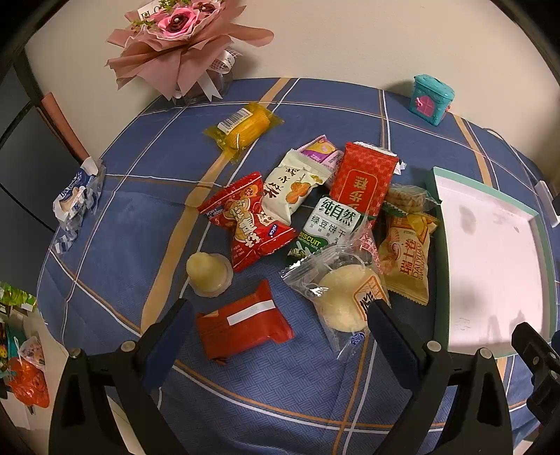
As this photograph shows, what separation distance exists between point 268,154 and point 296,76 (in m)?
0.309

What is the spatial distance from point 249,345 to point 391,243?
0.151m

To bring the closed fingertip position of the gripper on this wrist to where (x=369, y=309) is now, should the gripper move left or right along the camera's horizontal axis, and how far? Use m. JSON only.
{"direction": "right", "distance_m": 0.048}

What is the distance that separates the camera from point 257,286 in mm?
191

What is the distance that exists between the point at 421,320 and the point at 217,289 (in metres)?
0.208

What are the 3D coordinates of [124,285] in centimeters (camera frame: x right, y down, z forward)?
(-19.7, 5.7, 21.9)

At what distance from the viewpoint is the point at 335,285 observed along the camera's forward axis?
0.146 meters

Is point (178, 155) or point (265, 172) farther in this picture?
point (178, 155)

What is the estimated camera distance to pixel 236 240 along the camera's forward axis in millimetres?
198

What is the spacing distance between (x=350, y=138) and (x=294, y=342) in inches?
11.07

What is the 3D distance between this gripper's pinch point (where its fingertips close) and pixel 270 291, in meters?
0.067

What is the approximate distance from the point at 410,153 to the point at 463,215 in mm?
123

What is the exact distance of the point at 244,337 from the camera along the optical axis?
0.164 metres

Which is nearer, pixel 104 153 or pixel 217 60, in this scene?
pixel 217 60

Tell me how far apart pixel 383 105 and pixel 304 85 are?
0.579 ft

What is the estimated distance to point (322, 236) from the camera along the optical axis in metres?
0.184

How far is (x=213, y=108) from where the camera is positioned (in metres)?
0.376

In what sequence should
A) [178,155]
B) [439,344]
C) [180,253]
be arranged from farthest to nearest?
[178,155]
[180,253]
[439,344]

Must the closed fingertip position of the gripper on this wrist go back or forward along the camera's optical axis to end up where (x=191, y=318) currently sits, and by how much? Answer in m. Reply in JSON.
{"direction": "back", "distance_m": 0.030}

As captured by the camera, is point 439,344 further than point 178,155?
No

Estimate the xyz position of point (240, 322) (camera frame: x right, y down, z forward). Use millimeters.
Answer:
(-32, 69, 170)

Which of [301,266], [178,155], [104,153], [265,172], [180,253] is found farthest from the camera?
[104,153]

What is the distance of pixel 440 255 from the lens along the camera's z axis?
0.182 m

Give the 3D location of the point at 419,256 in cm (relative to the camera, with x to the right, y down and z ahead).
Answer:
(12.3, 1.4, 15.9)

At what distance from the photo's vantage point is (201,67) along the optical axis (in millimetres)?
268

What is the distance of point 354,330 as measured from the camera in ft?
0.476

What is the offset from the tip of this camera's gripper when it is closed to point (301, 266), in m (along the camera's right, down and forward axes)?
(0.016, -0.017, 0.020)
